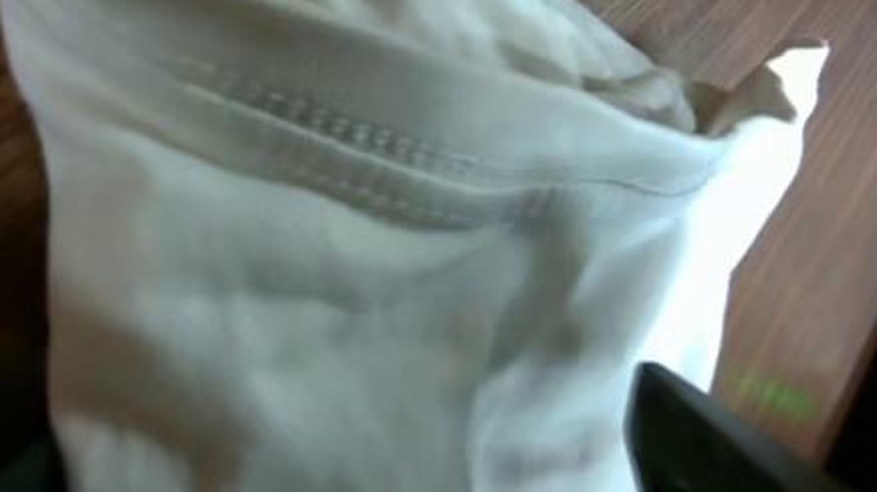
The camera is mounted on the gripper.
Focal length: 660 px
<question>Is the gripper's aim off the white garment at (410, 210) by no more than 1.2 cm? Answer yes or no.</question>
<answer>no</answer>
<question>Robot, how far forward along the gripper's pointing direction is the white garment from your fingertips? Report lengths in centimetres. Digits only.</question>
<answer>1.5</answer>
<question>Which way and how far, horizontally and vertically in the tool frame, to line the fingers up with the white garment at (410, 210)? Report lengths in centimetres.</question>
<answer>right: 0.5 and up: 2.2</answer>
